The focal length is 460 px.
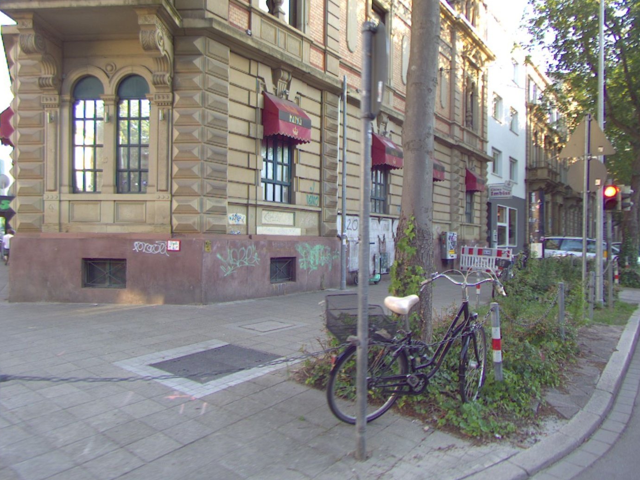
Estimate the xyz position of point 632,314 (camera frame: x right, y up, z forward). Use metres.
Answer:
(6.19, -1.43, 9.56)

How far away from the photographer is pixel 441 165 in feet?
56.4

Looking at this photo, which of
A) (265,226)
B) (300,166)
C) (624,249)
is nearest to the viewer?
(265,226)

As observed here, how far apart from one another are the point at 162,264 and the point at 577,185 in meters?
7.60

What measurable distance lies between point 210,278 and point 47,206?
3442mm

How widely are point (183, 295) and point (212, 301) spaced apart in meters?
0.55

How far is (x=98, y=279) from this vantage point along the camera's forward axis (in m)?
8.70

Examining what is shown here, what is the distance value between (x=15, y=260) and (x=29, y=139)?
89.2 inches

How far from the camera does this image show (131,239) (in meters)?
8.37

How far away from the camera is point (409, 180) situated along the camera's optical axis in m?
4.64

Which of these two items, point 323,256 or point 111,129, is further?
point 323,256

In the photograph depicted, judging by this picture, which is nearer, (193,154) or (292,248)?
(193,154)

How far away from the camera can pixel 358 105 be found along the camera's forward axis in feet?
9.87

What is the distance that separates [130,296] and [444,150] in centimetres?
1427

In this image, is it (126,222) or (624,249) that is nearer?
(126,222)

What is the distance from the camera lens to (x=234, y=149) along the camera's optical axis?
366 inches

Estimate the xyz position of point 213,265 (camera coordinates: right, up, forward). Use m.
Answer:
(-2.06, -0.46, 8.65)

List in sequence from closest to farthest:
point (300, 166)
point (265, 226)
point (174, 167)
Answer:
1. point (174, 167)
2. point (265, 226)
3. point (300, 166)

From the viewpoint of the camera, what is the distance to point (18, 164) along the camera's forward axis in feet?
27.6

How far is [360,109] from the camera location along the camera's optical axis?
2.97 m

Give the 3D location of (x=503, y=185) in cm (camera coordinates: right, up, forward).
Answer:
(900, 259, 2311)

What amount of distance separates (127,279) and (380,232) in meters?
8.19

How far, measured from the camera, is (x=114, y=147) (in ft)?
28.3
